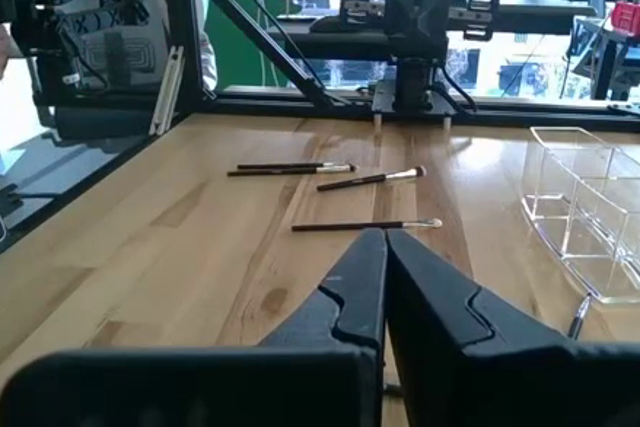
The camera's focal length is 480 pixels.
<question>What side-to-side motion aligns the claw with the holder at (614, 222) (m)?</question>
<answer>Right 0.252 m.</answer>
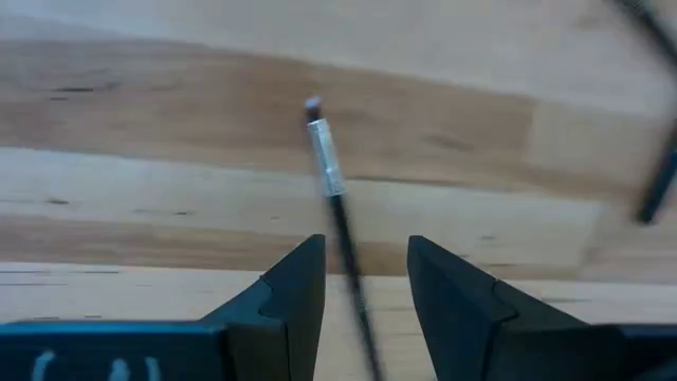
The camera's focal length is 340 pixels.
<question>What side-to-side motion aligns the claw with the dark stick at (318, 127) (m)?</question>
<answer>Left 0.019 m.</answer>
